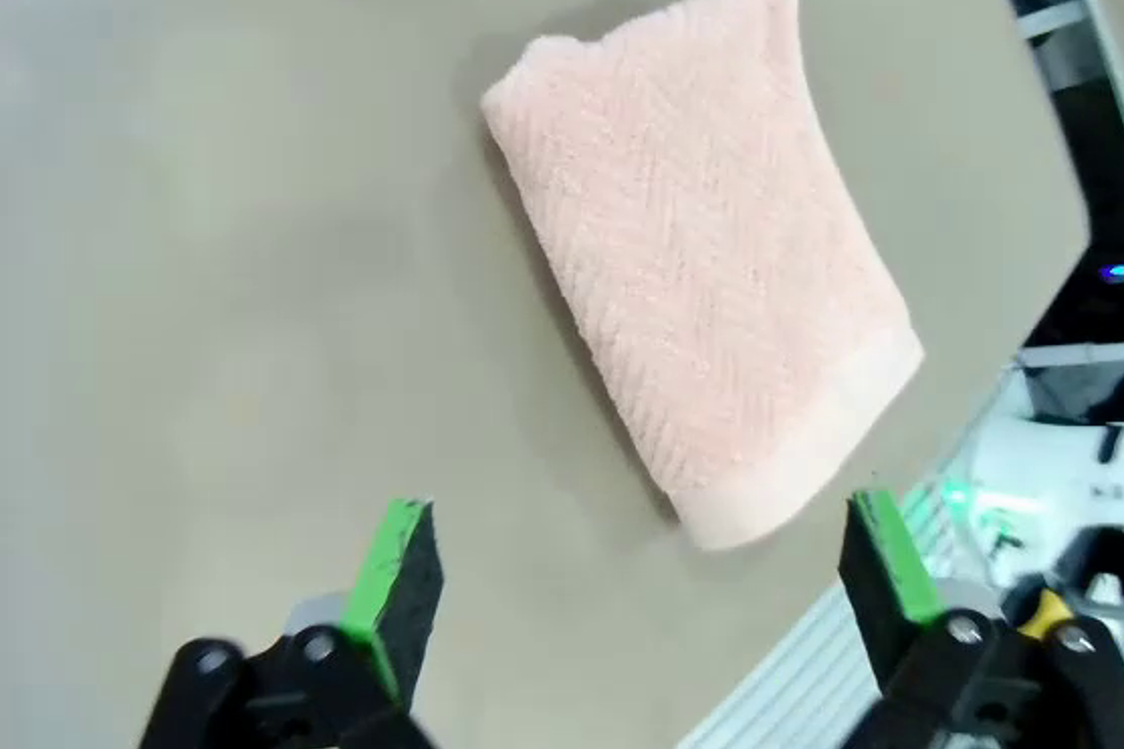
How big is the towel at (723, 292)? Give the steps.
Real size ≈ 25.7 cm
Edge pixels: (627, 22), (802, 510)
Apparent size = √((802 − 627)² + (510 − 22)²) = 518 px
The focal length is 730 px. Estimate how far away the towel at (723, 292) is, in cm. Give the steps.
Distance = focal length × real size / apparent size = 730 × 25.7 / 518 = 36.2 cm
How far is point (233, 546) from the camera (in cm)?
25.9
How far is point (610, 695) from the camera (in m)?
0.351
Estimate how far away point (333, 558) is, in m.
0.283
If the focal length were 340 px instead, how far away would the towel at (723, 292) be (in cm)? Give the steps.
Distance = focal length × real size / apparent size = 340 × 25.7 / 518 = 16.9 cm
